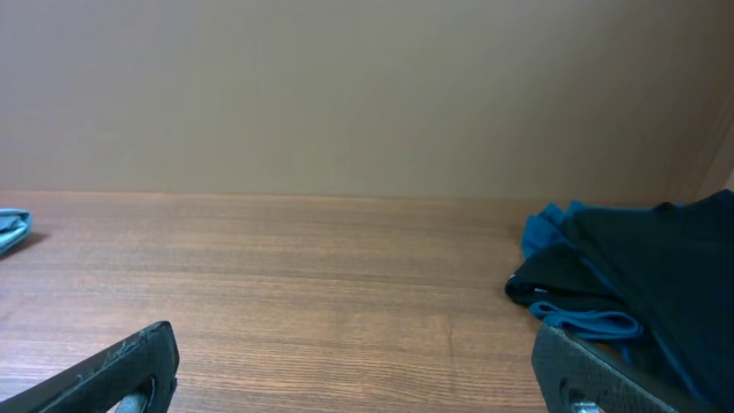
Is the gripper going to be short of the black fabric at [661, 250] even after moving 20 in in the direction it points?
1: No 2: Yes
1
In the left-right direction, how far is the black fabric at [661, 250] from the fingers?
1: 12.4 in to the left 2: 12.4 in to the right
2
